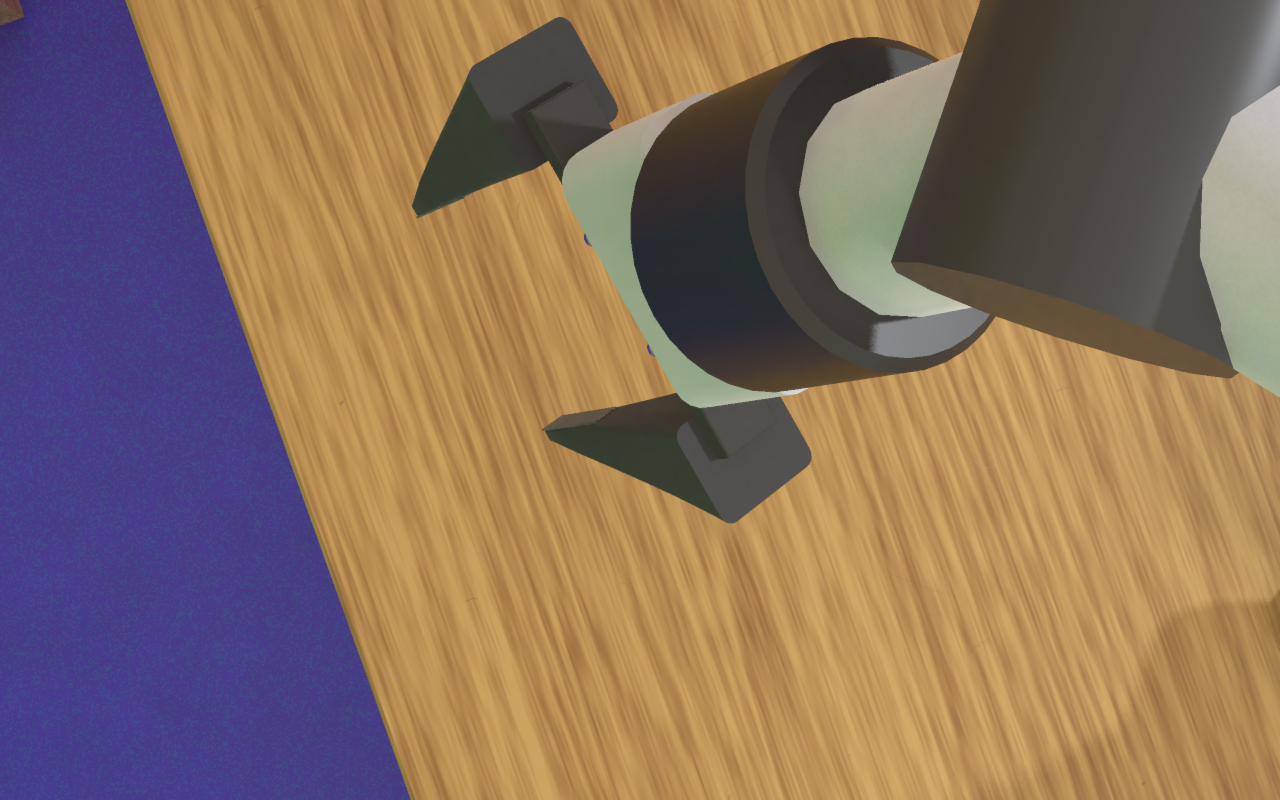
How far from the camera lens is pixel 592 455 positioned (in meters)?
0.581

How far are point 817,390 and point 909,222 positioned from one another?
363 millimetres

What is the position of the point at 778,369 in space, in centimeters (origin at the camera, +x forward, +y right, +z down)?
(42.3, 3.1, -0.7)

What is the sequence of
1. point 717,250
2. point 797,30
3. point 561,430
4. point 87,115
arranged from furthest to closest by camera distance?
1. point 87,115
2. point 797,30
3. point 561,430
4. point 717,250

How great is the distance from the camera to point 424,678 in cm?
70.5

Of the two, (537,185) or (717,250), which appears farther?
(537,185)

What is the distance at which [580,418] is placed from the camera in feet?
1.922

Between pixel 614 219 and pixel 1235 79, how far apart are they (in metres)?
0.190

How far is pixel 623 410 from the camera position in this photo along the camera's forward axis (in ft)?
1.858

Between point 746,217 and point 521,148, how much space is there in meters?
0.115

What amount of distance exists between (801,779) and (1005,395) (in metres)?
0.164

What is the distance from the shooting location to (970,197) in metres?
0.327

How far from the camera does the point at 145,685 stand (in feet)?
4.659

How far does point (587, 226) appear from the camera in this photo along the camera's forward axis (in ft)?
1.589

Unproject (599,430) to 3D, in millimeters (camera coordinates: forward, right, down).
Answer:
(564, -12, 9)

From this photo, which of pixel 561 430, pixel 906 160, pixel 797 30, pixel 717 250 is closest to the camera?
pixel 906 160

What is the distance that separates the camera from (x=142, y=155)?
141.8cm

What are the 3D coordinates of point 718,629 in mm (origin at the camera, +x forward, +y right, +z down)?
(705, 30, 87)

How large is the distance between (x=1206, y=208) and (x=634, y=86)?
41.0 cm

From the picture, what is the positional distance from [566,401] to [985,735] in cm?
20.2

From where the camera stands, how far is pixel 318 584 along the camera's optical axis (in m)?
1.420

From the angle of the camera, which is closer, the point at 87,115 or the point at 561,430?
the point at 561,430
